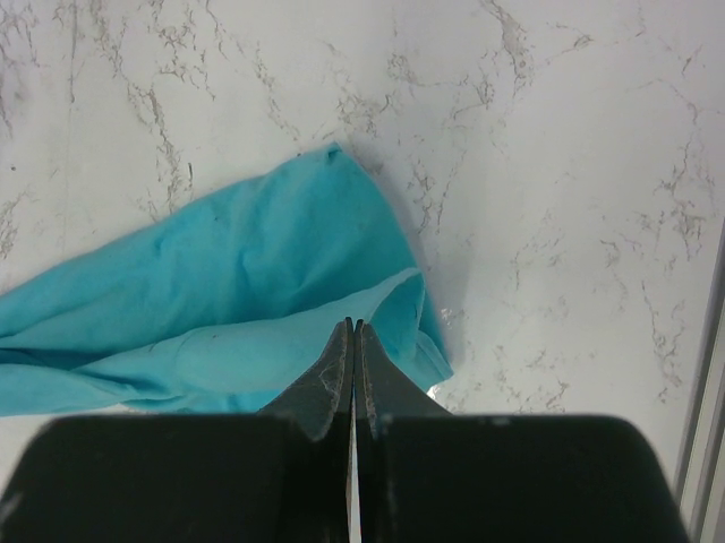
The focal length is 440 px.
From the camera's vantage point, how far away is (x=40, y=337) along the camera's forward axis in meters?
0.367

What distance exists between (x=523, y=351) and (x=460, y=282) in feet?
0.233

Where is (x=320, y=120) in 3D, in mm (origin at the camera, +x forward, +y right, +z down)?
(342, -31, -118)

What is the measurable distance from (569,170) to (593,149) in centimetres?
2.1

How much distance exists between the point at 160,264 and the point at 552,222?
1.016 ft

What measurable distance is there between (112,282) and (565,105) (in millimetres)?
379

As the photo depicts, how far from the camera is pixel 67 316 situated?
14.40 inches

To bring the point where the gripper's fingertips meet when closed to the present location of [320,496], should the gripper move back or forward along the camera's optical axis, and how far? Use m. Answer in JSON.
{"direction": "back", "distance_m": 0.094}

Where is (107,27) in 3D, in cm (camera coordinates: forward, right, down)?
(36.1, -20.9, -20.2)

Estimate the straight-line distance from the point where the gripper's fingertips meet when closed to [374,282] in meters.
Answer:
0.185

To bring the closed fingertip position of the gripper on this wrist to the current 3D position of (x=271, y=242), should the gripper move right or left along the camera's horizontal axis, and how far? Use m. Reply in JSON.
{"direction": "left", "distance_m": 0.064}

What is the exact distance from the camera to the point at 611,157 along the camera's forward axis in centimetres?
31.4

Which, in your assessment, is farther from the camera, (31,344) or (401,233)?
(31,344)

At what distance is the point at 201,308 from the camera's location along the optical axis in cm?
35.3

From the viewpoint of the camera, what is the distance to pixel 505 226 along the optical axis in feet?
1.078

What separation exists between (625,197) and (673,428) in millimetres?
174

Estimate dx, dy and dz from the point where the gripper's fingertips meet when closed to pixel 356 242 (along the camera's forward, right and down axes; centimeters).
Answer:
(17.7, -0.1, -4.3)

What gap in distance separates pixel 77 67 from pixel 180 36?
0.314 feet

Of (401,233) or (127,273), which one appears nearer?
(401,233)

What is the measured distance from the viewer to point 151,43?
0.357 meters

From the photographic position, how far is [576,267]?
1.063 feet

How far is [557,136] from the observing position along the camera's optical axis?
31.8 centimetres

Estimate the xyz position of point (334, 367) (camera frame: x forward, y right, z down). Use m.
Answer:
(0.104, -0.006, 0.022)

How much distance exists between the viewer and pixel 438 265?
1.109 ft
